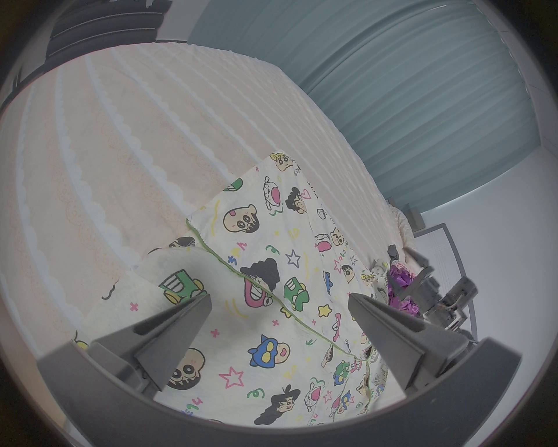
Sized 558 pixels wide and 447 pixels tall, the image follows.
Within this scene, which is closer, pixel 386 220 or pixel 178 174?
pixel 178 174

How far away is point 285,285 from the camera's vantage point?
18.6 cm

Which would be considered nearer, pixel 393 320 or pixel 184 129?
pixel 393 320

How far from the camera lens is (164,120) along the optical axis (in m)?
0.16

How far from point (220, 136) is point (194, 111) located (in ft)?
0.23

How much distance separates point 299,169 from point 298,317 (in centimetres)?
25.8

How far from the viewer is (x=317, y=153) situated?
44.5 cm

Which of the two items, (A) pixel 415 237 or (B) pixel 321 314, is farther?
(A) pixel 415 237

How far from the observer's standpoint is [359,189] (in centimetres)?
62.0

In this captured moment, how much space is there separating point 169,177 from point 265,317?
7.45 inches

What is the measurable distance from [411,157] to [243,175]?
1593 mm

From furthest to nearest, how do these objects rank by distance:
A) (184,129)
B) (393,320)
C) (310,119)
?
1. (310,119)
2. (184,129)
3. (393,320)

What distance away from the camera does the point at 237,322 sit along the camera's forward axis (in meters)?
0.13

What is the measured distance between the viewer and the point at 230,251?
159mm

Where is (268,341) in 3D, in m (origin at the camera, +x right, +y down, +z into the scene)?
(-0.011, 0.132, 0.142)

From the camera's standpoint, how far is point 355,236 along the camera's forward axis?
0.39 metres

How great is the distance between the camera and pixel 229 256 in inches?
6.14

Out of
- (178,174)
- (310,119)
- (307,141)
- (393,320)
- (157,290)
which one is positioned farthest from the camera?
(310,119)

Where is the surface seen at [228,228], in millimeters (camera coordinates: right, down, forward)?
(-57, 6, 167)

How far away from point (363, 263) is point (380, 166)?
129.5cm

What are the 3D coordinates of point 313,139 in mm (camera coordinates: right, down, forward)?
(120, -288, 472)

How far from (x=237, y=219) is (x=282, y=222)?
0.236ft

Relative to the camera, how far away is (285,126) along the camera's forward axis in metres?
0.38
